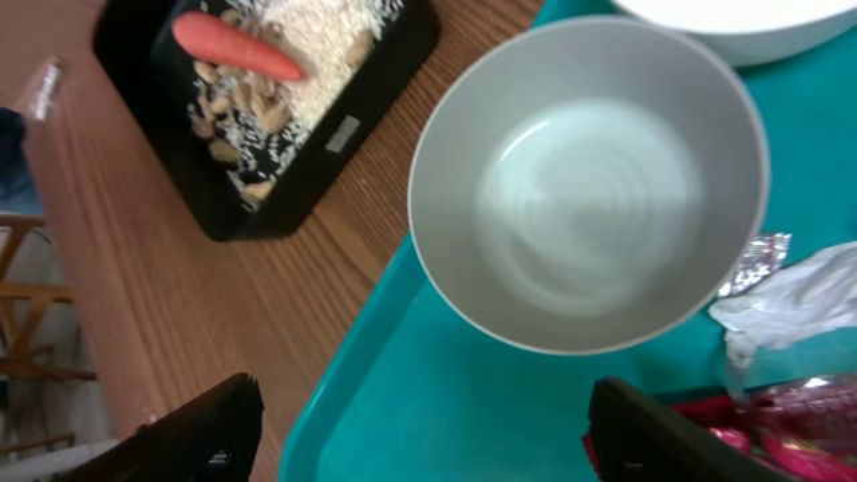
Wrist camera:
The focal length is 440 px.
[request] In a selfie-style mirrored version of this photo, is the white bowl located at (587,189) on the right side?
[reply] No
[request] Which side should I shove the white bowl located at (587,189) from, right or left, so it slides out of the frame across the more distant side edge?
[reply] Right
